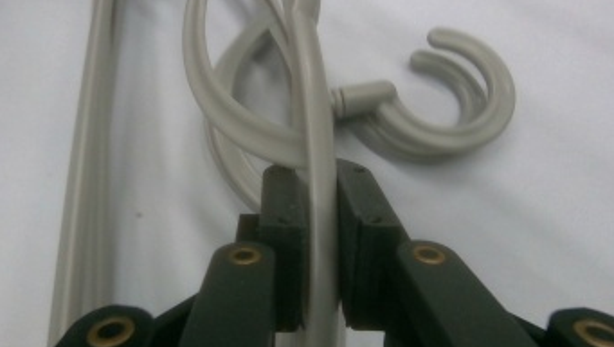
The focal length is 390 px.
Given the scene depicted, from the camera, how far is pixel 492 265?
166 mm

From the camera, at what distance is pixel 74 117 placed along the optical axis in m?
0.20

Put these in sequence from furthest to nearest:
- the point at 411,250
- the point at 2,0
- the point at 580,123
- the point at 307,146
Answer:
the point at 2,0, the point at 580,123, the point at 307,146, the point at 411,250

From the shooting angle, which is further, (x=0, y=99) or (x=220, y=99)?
(x=0, y=99)

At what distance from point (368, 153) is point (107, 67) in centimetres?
15.2

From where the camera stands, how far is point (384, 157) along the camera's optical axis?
0.612ft

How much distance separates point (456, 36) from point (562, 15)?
0.07m

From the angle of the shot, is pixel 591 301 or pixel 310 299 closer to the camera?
pixel 310 299

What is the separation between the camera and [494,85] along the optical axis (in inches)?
7.47

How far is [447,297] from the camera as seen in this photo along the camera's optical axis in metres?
0.06

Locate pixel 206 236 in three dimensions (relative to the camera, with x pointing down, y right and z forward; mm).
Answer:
(28, -45, 172)

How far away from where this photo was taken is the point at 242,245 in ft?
0.24

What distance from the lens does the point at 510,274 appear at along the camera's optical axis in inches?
6.49

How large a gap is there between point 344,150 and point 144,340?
0.14 m

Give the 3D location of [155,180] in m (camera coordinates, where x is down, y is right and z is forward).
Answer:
(0.004, -0.073, 0.183)

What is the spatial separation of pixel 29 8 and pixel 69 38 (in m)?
0.04

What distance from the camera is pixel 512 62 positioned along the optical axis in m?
0.21

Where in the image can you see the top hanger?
(310, 130)
